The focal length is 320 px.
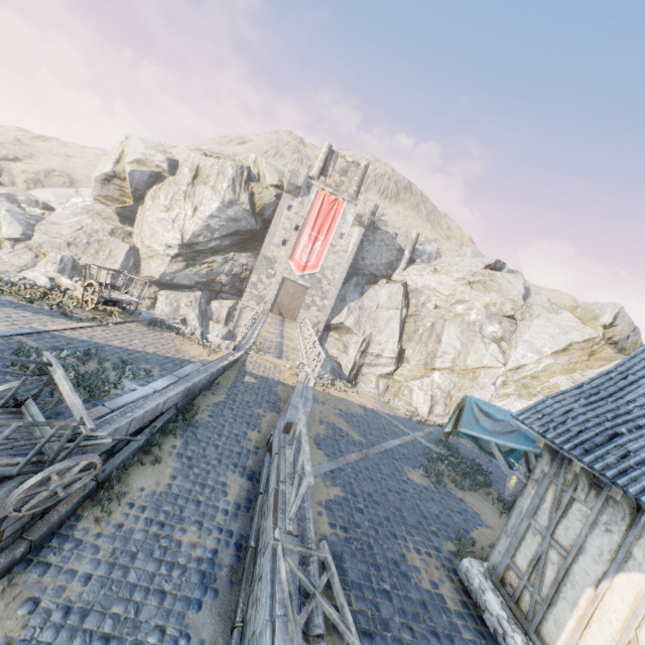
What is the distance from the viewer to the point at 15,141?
180ft

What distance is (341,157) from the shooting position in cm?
3747

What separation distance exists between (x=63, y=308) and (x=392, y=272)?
31.9 m

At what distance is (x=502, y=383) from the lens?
25172mm

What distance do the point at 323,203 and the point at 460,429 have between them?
2813 centimetres

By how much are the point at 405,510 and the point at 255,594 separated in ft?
13.7

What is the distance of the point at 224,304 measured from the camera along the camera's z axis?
3409 cm

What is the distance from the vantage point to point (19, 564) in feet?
17.7

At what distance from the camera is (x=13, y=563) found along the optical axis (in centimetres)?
529

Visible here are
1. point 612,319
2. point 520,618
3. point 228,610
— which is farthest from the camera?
point 612,319

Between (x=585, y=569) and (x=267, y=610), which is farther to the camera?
(x=585, y=569)

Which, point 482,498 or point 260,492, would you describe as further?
point 482,498

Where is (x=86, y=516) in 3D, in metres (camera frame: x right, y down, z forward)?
(-4.66, 3.83, 6.36)

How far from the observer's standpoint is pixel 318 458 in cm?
897

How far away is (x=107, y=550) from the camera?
6102 millimetres

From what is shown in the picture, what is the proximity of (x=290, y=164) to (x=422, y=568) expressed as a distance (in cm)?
3332

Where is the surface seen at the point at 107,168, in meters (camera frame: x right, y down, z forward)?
(-22.71, -16.22, 34.03)

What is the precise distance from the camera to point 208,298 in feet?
111

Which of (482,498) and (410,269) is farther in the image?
(410,269)

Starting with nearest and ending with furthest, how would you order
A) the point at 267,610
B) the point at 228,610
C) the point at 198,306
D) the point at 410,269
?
the point at 267,610
the point at 228,610
the point at 198,306
the point at 410,269

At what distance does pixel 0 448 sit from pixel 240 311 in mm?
30089

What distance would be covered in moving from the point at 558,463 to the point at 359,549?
406cm

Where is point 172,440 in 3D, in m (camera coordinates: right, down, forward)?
(-4.23, 3.35, 9.12)
